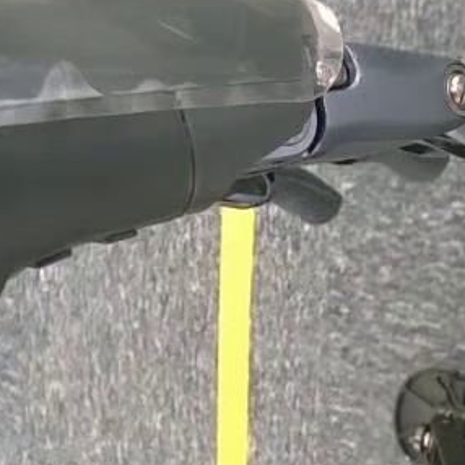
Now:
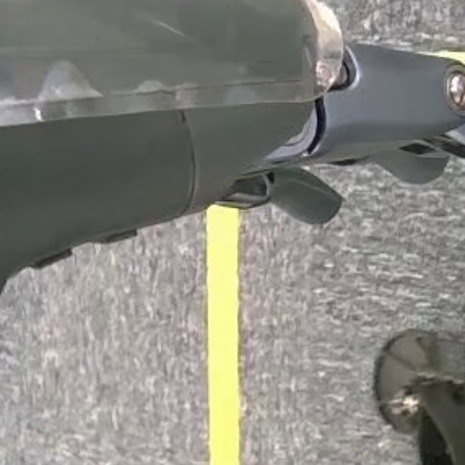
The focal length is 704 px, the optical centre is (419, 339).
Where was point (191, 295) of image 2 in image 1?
[201, 333]
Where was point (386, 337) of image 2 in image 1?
[402, 382]
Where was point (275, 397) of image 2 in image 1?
[285, 440]
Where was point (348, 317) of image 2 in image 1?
[363, 364]
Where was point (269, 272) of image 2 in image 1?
[282, 314]
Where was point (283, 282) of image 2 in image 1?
[297, 324]
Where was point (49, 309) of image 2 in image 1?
[55, 340]
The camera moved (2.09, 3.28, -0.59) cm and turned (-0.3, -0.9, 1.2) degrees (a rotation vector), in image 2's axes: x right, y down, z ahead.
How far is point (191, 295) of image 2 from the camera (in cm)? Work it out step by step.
Match in image 1: (201, 333)
Lens distortion: small
With the camera's turn undone = (201, 333) rotated by (0.3, 0.9, -1.2) degrees = (213, 334)
Shift in y = 334 − 295 = 39 px
Pixels from centre = 334 − 339 = -5 px
Depth = (focal length × move down − pixels from centre × move ahead) / shift = (704 × 3.28 − (-5) × (-0.59)) / 39 = (2309.12 − 2.95) / 39 = 2306.17 / 39 = 59.1 cm
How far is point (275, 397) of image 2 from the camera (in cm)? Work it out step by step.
Match in image 1: (285, 440)
Lens distortion: small
With the camera's turn undone = (285, 440) rotated by (0.3, 0.9, -1.2) degrees = (299, 439)
Shift in y = 439 − 397 = 42 px
Pixels from centre = 439 − 339 = 100 px
Depth = (focal length × move down − pixels from centre × move ahead) / shift = (704 × 3.28 − 100 × (-0.59)) / 42 = (2309.12 − (-59)) / 42 = 2368.12 / 42 = 56.4 cm
